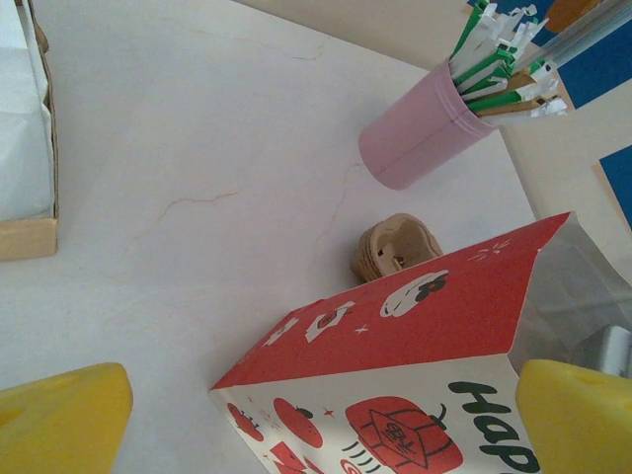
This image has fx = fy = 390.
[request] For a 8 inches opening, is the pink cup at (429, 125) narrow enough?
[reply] Yes
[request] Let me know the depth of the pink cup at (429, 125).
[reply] 45 centimetres from the camera.
